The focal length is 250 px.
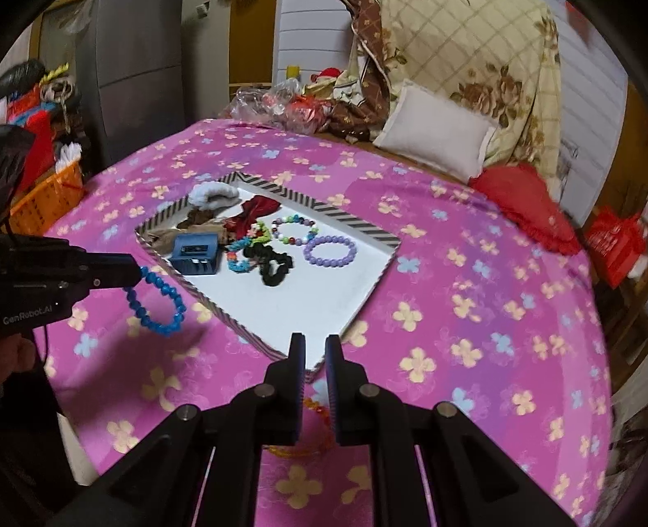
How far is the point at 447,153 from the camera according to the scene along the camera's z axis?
2.442 ft

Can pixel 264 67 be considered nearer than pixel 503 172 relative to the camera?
No

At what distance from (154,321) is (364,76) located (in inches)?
40.36

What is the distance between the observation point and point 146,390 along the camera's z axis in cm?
18.3

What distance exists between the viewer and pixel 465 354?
256mm

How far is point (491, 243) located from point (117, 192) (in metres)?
0.86

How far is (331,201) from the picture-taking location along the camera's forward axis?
456 millimetres

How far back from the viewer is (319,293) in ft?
0.98

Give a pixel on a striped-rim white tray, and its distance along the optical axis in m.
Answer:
(355,222), 0.363 m

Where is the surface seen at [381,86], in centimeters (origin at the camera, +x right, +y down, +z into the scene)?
(23.6, -70.5, 79.9)

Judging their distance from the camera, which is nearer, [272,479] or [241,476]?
[241,476]

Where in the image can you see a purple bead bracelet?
(330, 251)

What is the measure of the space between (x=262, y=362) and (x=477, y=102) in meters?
1.12

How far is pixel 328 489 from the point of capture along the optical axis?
5.80 inches

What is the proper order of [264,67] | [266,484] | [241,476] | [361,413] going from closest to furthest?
[241,476] < [361,413] < [266,484] < [264,67]

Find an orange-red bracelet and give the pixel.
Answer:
(316, 408)

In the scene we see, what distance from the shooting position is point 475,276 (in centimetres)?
35.6

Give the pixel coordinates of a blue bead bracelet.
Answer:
[157, 302]

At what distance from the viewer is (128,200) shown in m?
0.42

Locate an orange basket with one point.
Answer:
(47, 198)

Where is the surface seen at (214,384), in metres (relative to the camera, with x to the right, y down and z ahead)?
(-0.105, 0.116, 0.205)

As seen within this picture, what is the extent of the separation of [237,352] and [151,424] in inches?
4.83
